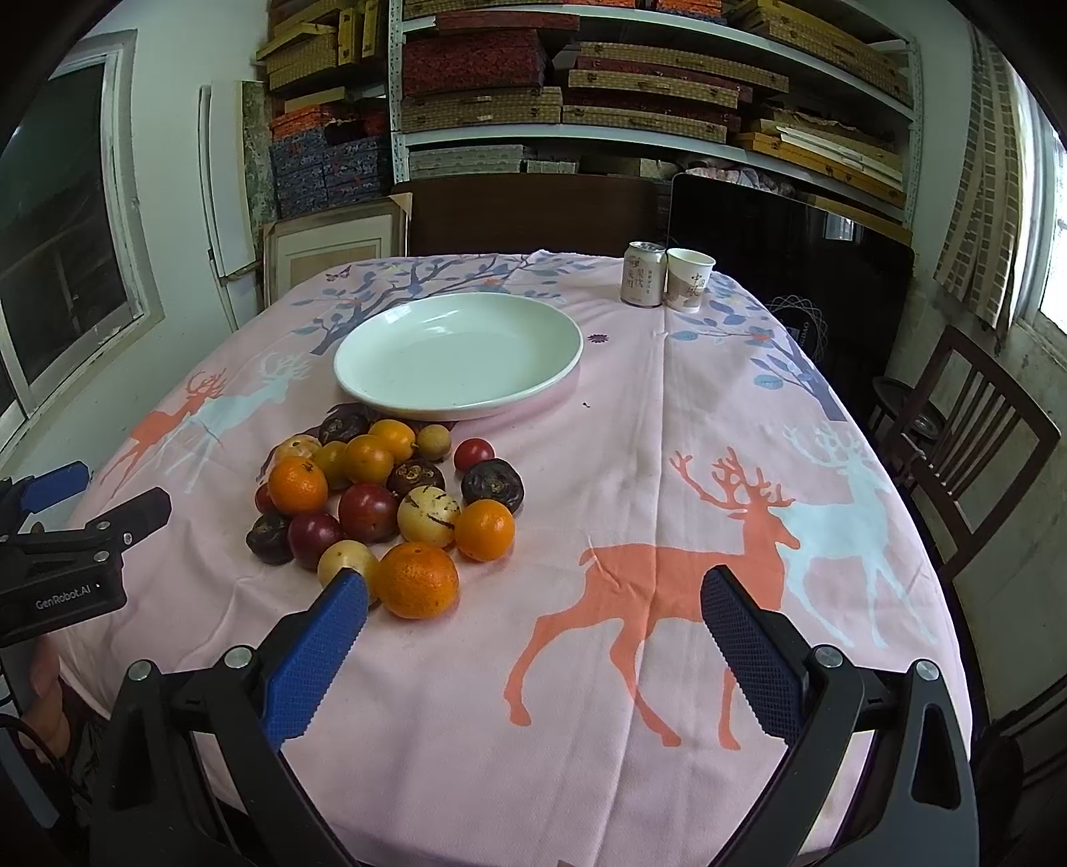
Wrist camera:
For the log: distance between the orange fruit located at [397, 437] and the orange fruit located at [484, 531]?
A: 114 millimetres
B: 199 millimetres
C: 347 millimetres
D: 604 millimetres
A
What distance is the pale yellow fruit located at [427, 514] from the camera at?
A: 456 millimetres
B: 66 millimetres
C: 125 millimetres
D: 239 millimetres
D
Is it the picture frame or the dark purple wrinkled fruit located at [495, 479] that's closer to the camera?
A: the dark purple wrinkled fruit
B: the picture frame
A
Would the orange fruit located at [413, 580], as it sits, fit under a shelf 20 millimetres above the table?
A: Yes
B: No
B
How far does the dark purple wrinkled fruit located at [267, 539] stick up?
18 millimetres.
